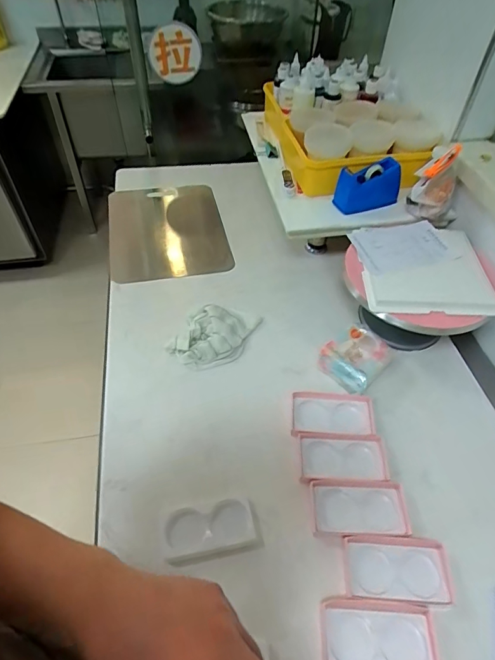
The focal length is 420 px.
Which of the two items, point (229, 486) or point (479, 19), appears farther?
point (479, 19)

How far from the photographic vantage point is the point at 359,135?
955 mm

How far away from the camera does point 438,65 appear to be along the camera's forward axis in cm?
111.3

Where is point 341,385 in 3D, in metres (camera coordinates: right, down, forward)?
(0.176, 0.104, 0.778)

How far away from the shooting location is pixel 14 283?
2254 mm

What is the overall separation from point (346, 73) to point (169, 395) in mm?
934

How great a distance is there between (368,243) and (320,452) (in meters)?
0.430

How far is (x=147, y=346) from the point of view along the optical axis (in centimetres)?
83.0

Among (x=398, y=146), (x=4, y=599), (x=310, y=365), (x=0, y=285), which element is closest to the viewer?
(x=4, y=599)

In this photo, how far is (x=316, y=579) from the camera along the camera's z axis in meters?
0.593

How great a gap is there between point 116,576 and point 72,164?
8.706ft

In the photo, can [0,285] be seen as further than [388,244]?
Yes

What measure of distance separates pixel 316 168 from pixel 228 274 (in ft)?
1.026

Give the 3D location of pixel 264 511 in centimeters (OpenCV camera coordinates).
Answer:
(2.7, 28.0, 64.3)

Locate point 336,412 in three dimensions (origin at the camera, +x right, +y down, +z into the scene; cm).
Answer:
(16.1, 14.9, 75.2)

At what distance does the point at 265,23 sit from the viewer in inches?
87.21

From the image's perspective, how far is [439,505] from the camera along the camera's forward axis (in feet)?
2.237

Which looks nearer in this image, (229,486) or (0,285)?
(229,486)

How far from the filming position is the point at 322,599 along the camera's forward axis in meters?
0.582

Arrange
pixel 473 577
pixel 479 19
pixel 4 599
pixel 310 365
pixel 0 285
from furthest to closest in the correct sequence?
pixel 0 285, pixel 479 19, pixel 310 365, pixel 473 577, pixel 4 599

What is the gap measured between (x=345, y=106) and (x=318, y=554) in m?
1.018

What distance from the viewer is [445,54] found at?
1.098m

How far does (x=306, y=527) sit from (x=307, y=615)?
11.0 cm
